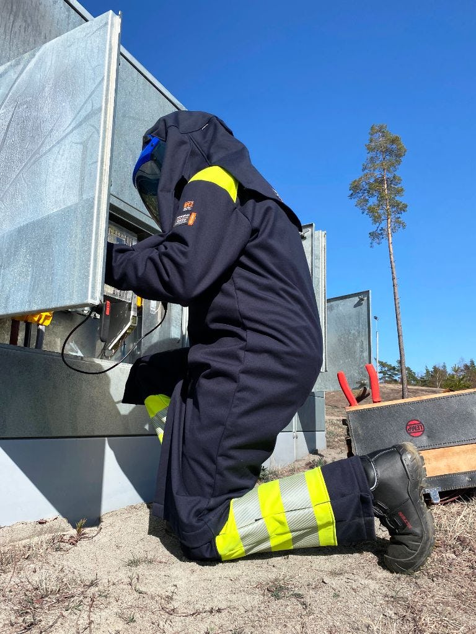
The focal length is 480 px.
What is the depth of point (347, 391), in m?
3.000
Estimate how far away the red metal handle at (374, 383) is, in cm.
283.0
